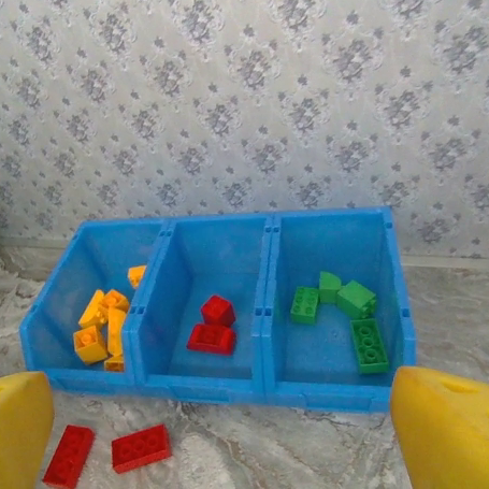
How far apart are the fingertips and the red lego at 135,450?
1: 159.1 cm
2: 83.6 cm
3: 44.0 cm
3

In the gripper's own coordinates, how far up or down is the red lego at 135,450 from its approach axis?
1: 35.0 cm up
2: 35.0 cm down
2

